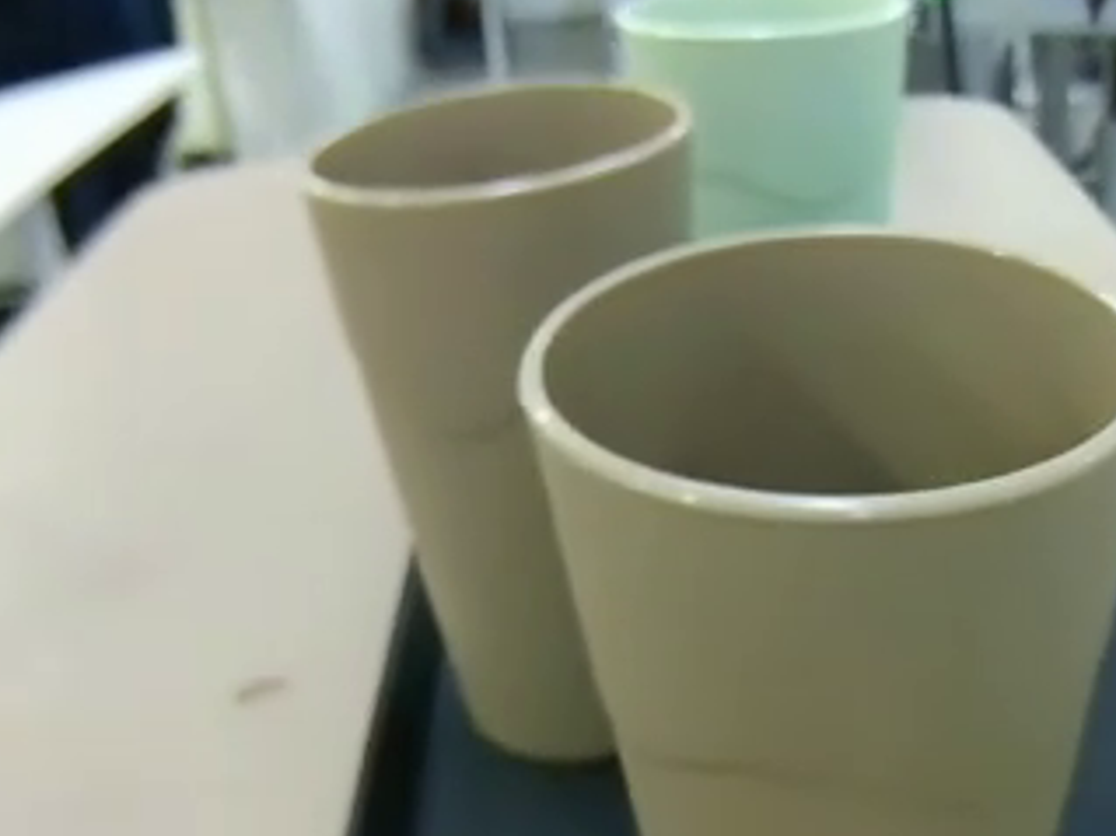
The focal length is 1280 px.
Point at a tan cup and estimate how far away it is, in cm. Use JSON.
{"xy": [844, 452], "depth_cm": 22.5}
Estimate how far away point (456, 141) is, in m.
0.298
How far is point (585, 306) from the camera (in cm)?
18.6
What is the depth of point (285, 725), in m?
0.352
